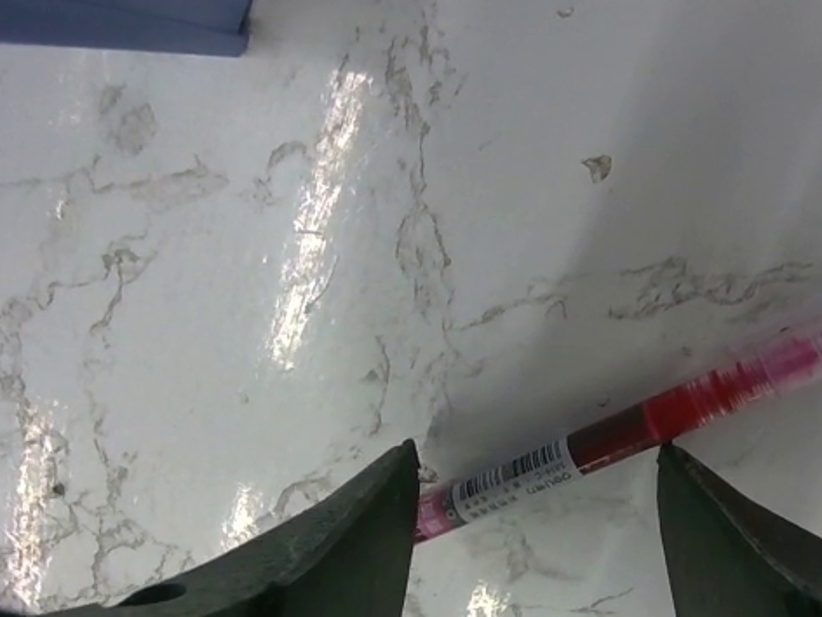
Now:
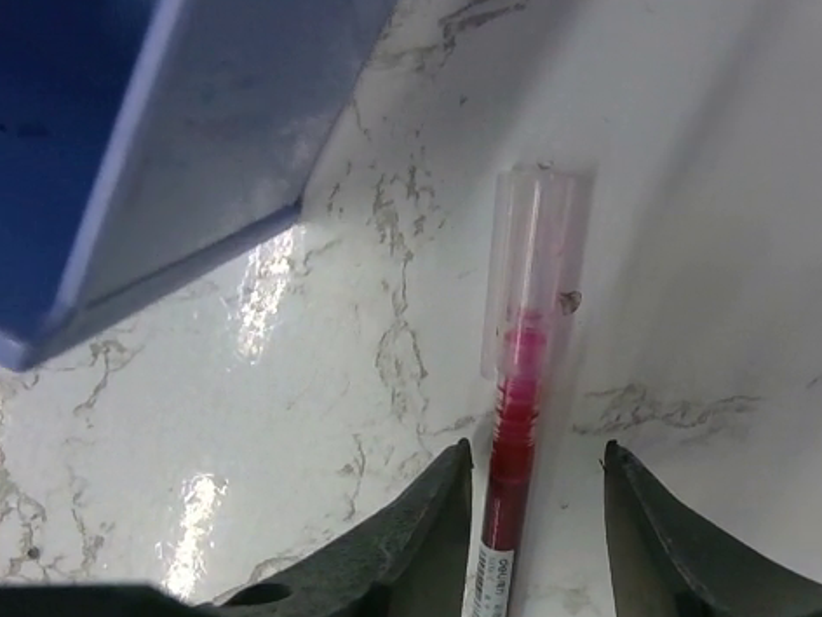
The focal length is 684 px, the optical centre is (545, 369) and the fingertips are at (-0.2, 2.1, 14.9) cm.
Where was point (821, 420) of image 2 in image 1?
out of view
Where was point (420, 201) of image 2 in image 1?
[434, 65]
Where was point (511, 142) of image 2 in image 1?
out of view
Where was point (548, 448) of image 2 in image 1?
[583, 338]
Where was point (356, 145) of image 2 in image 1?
[363, 7]
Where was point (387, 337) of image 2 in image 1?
[406, 223]
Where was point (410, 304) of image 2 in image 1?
[429, 183]
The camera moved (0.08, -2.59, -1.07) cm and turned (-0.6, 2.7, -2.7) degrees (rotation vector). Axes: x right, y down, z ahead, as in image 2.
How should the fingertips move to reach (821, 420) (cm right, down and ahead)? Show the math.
Same point in image 1: out of view, so can't triangulate
Depth by eye ≈ 14.7 cm
Right of the camera = (x − centre x) × depth / focal length = (821 − 545) × 14.7 / 684 = 5.9 cm
Down from the camera = (y − centre y) × depth / focal length = (420 − 369) × 14.7 / 684 = 1.1 cm
Offset = (right, down, depth) − fingertips = (5.9, 1.1, 14.7) − (-0.2, 2.1, 14.9) = (6.1, -1.0, -0.2) cm
Would the fingertips close on that exact spot? no
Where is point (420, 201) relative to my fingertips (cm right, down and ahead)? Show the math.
Same point in image 1: (434, 65)
Lens distortion: small
Corrected for the turn = (434, 65) rotated by (0.6, -2.7, 2.7) degrees = (415, 48)
Disparity in y = 48 − 201 = -153 px
Pixels from centre = 48 − 369 = -321 px
Depth = (focal length × move down − pixels from centre × move ahead) / disparity = (684 × (-2.59) − (-321) × (-1.07)) / (-153) = (-1771.56 − 343.47) / (-153) = -2115.03 / (-153) = 13.8 cm
Right of the camera = (x − centre x) × depth / focal length = (420 − 545) × 13.8 / 684 = -2.5 cm
Down from the camera = (y − centre y) × depth / focal length = (201 − 369) × 13.8 / 684 = -3.4 cm
Offset = (right, down, depth) − fingertips = (-2.5, -3.4, 13.8) − (-0.2, 2.1, 14.9) = (-2.3, -5.5, -1.1) cm
Would the fingertips close on that exact spot? no
